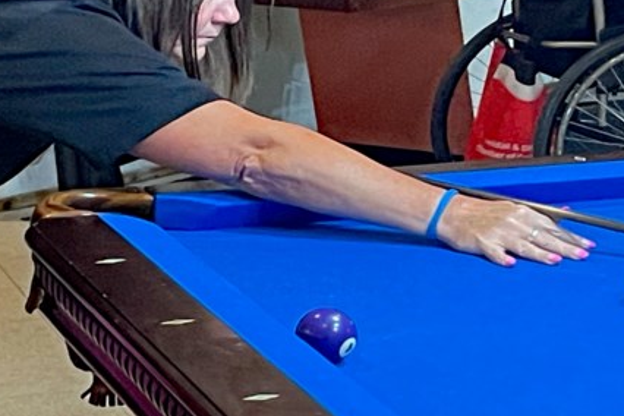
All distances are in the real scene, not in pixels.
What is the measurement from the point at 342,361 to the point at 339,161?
1.40 ft

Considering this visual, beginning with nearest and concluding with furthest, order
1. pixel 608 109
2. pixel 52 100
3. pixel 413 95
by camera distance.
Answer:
pixel 52 100 < pixel 608 109 < pixel 413 95

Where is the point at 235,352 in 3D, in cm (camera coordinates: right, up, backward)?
(-7, -13, -175)

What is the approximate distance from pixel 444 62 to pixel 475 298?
349 cm

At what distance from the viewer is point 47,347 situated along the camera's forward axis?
13.8 ft

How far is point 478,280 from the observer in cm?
212

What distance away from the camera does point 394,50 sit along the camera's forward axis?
549 centimetres

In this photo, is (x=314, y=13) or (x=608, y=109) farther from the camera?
(x=314, y=13)

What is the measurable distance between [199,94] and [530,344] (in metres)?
0.52

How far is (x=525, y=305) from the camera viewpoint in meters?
2.03

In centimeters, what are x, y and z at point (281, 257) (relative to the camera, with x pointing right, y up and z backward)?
(-3, -5, -222)

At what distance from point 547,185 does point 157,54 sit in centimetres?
53

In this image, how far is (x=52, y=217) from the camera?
224 centimetres

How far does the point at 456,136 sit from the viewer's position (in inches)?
210

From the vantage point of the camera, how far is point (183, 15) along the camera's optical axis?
2336mm

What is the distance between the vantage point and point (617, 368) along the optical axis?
1.82 m

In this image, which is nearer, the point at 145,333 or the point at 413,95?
the point at 145,333

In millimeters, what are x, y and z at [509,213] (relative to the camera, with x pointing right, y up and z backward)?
(221, -6, -2234)

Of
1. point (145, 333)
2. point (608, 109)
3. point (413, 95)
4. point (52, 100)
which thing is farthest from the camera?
point (413, 95)

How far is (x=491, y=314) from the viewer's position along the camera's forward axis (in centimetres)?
200

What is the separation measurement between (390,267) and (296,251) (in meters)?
0.13

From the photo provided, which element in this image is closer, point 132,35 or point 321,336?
point 321,336

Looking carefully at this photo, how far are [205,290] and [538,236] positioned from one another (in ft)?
1.37
